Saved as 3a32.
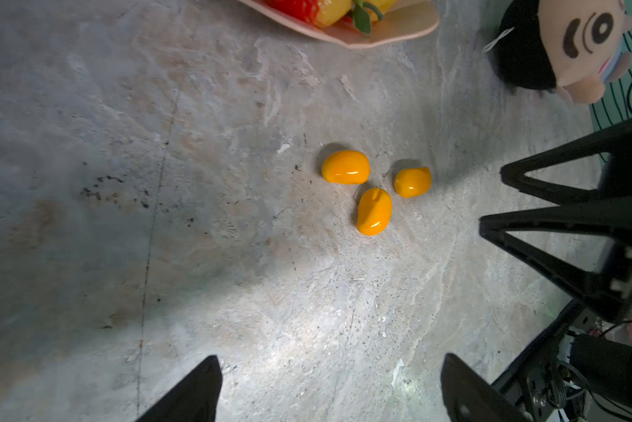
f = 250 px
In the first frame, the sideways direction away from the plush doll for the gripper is left.
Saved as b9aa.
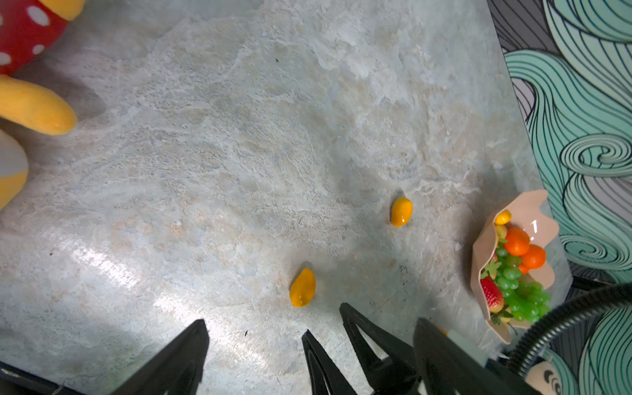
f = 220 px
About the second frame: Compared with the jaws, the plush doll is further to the left in the image.
